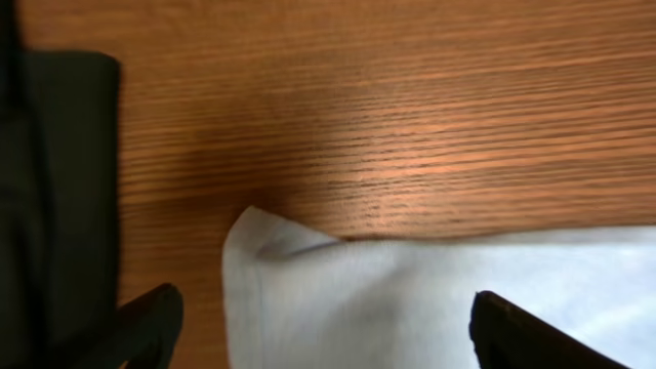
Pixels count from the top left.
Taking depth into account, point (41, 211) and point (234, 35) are 0.112 m apart.
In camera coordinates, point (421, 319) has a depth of 0.147 m.
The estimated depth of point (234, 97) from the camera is 0.149 m.
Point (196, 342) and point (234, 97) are 0.110 m apart.
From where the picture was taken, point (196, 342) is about 0.147 m away.
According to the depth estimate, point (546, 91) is 0.149 m from the camera.
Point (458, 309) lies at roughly 0.147 m from the camera.
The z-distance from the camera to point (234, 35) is 0.149 m.
